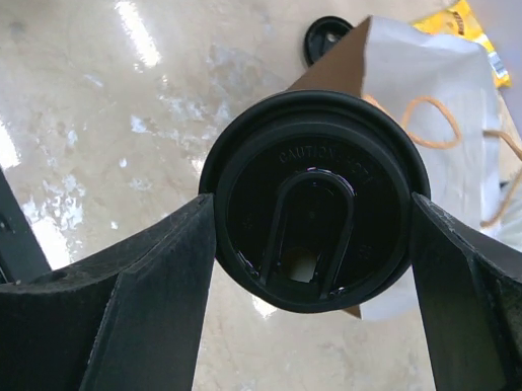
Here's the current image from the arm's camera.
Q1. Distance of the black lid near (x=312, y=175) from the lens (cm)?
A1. It's roughly 13.8 cm from the lens.

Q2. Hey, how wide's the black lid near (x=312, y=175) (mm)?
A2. 77 mm wide.

